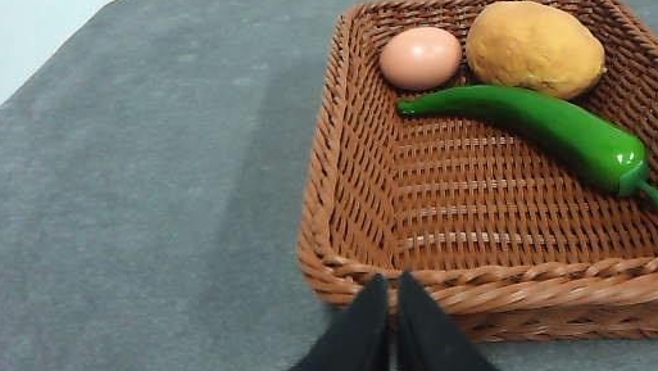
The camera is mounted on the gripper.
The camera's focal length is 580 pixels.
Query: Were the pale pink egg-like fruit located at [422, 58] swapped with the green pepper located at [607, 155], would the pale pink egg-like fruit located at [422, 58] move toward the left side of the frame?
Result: No.
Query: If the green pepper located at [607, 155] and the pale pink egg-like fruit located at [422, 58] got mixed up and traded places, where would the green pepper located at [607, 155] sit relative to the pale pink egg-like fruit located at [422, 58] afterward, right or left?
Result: Left.
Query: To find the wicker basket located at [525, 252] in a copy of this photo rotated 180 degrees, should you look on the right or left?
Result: Left.
